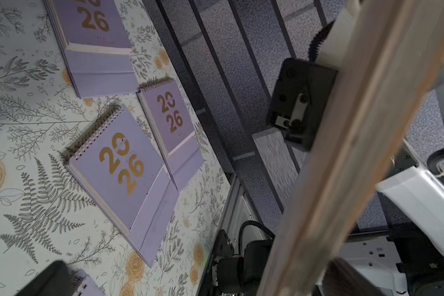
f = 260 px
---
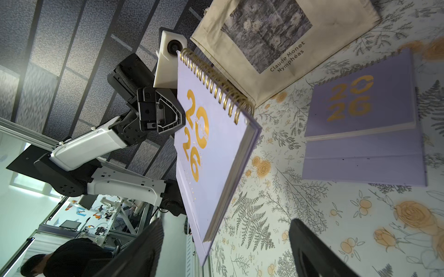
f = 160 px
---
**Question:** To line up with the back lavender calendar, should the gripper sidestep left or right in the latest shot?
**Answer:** right

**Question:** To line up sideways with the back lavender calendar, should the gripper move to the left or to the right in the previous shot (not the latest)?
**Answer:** left

